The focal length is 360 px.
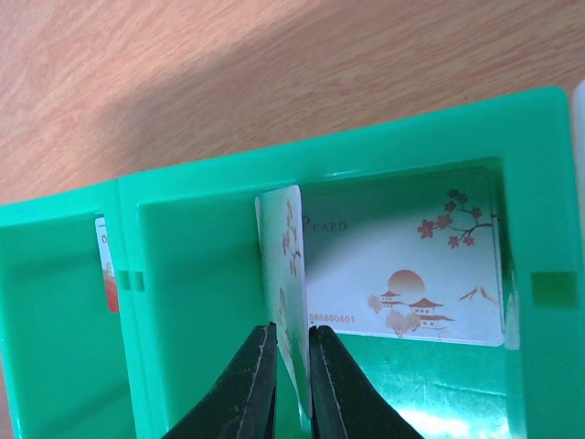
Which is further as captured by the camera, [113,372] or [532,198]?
[113,372]

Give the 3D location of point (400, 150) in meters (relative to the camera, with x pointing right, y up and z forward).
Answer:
(0.022, 0.013, 0.072)

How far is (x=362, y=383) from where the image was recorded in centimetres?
6.3

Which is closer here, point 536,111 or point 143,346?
point 536,111

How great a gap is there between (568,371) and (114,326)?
0.23 meters

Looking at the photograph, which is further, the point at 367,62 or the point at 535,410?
the point at 367,62

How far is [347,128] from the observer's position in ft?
0.52

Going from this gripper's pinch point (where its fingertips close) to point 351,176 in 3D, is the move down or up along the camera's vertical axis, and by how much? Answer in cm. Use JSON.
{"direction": "up", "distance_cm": 4.2}

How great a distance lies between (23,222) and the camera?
157 millimetres

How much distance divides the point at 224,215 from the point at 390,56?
0.307 feet

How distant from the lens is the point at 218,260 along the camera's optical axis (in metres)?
0.14

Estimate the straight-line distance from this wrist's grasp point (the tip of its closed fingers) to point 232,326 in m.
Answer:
0.06

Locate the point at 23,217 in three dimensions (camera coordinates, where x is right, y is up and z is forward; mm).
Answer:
(-118, 0, 157)

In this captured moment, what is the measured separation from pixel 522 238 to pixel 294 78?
132 mm

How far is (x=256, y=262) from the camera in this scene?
16.1 cm

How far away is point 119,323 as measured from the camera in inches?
9.05

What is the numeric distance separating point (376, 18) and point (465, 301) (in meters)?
0.12

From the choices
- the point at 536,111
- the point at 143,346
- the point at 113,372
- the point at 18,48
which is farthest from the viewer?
the point at 18,48

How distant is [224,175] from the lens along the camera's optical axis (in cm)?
9.5

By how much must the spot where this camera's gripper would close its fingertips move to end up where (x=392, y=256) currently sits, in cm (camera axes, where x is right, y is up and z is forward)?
(3.6, 2.0, 3.2)

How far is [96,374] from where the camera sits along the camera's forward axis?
0.708 ft

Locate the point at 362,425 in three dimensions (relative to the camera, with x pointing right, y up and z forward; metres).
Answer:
(0.011, -0.030, 0.052)

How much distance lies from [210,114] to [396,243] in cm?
12.6

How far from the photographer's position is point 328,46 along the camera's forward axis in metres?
0.16

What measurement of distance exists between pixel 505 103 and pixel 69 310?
23.1 cm

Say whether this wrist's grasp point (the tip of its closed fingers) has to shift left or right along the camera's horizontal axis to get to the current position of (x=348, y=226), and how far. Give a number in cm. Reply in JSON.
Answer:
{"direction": "right", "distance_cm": 2.1}

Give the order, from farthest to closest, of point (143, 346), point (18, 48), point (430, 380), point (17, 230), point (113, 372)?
point (18, 48) → point (113, 372) → point (17, 230) → point (430, 380) → point (143, 346)
